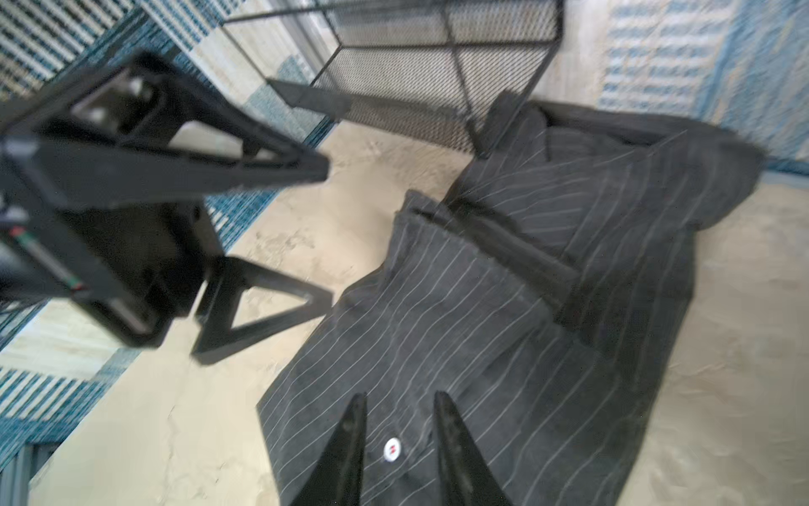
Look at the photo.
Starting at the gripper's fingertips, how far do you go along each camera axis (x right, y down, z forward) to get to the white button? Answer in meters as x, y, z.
(-0.004, 0.074, 0.092)

